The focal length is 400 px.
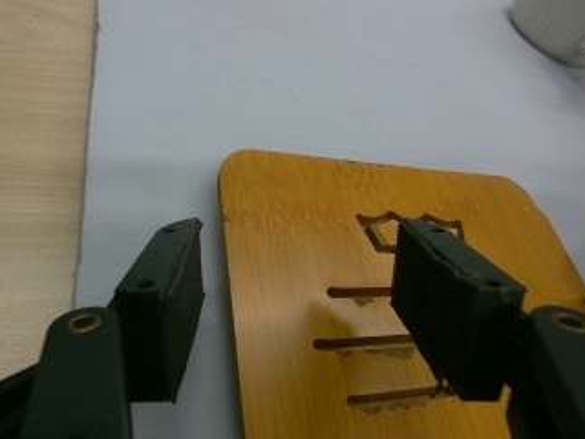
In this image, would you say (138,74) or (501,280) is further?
(138,74)

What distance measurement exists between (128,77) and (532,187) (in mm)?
203

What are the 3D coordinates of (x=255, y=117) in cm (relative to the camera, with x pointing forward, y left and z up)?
(16.7, 1.6, 4.3)

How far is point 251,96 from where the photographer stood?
0.17 metres

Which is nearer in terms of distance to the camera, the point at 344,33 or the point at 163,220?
the point at 163,220

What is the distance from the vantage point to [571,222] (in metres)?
0.21

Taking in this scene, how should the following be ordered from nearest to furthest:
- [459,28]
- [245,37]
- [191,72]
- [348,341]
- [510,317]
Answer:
[510,317] → [348,341] → [191,72] → [245,37] → [459,28]

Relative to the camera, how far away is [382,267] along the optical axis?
0.14m

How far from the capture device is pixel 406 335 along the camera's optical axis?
0.12 metres

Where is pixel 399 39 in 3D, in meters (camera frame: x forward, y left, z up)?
(0.251, -0.066, 0.112)

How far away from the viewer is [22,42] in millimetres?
168

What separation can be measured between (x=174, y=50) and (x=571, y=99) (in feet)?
0.91

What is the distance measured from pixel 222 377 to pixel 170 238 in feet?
0.15

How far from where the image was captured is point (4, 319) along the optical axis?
110 millimetres

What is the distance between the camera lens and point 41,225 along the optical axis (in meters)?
0.13

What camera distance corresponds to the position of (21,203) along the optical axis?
0.428 ft

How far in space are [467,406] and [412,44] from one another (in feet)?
0.71

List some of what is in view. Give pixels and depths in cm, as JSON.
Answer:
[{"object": "white sheet", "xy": [291, 83], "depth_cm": 18.8}]
